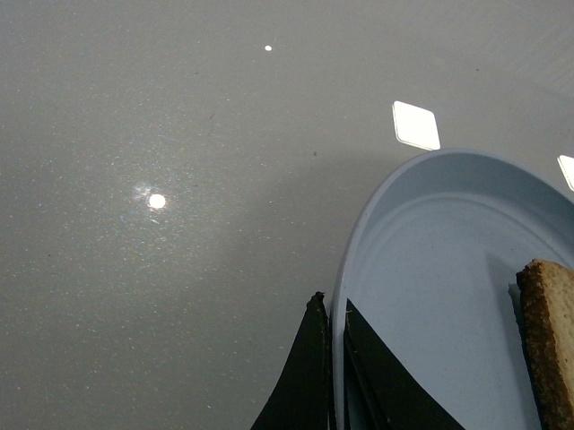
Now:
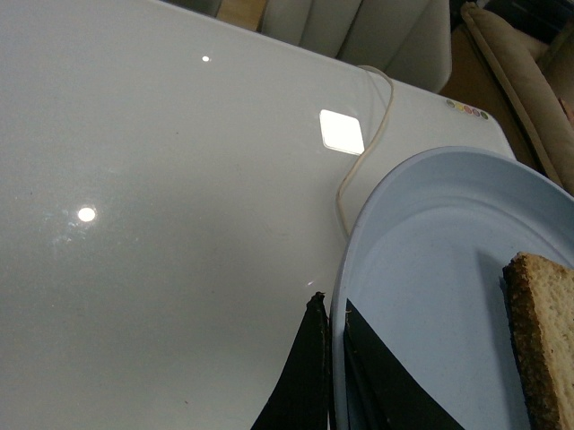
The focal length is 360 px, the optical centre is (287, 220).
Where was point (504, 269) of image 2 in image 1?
moved
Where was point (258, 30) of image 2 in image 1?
out of view
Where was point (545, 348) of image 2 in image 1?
moved
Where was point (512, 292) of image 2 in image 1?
moved
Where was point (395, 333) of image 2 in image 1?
moved
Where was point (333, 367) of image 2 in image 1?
on the gripper
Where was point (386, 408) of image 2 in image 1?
on the gripper
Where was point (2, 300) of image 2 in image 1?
hidden
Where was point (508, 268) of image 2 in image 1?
moved
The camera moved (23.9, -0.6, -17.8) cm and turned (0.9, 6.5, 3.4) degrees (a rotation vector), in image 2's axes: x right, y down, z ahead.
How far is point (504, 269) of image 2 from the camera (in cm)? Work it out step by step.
Same point in image 1: it moved, so can't triangulate
Estimated depth ≈ 16.0 cm
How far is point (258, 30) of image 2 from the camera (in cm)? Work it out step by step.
Same point in image 1: out of view, so can't triangulate
Estimated depth ≈ 69.0 cm
